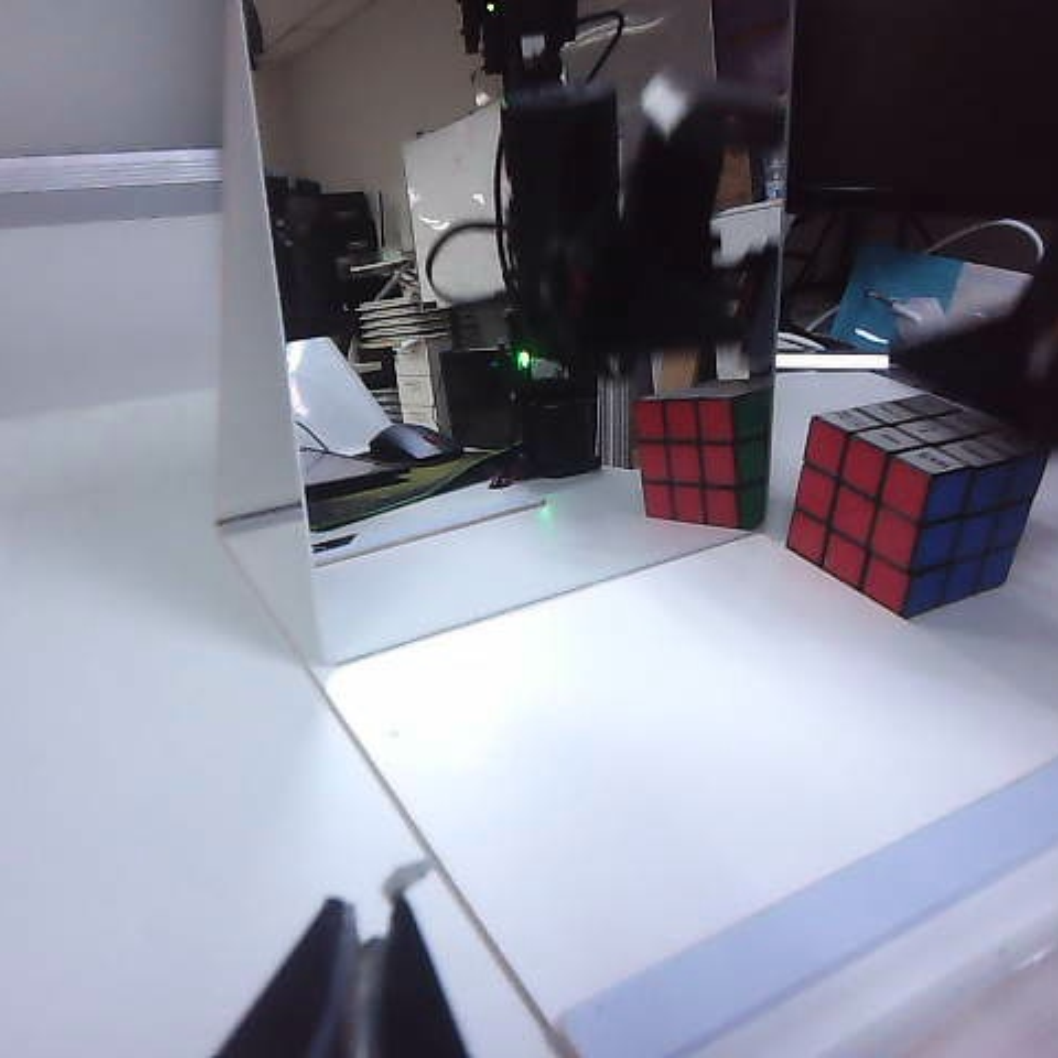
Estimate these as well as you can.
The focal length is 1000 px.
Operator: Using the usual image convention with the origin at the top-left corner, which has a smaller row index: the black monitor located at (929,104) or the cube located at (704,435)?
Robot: the black monitor
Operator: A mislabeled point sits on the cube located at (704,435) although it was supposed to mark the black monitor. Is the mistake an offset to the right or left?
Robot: left
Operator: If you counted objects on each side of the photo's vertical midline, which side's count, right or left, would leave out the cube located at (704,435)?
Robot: left
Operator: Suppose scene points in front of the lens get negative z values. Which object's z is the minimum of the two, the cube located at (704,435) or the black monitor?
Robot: the black monitor
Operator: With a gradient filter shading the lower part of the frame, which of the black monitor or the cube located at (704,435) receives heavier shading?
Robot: the cube
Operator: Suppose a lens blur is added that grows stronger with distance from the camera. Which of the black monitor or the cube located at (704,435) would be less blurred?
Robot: the cube
